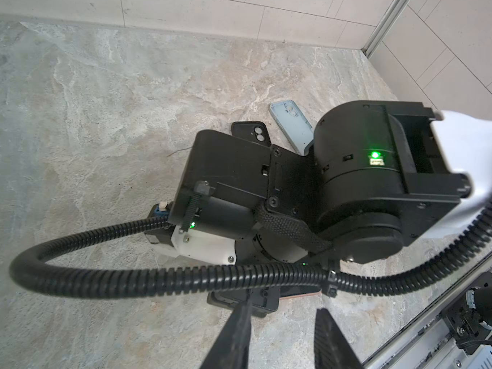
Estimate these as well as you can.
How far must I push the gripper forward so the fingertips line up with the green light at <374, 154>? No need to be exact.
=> 5 cm
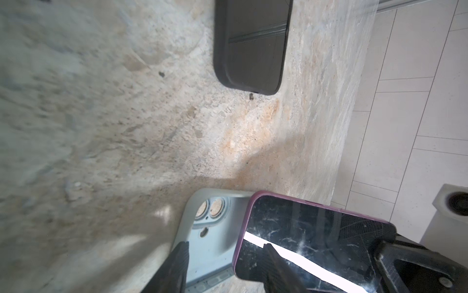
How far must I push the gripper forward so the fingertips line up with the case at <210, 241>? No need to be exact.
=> 3 cm
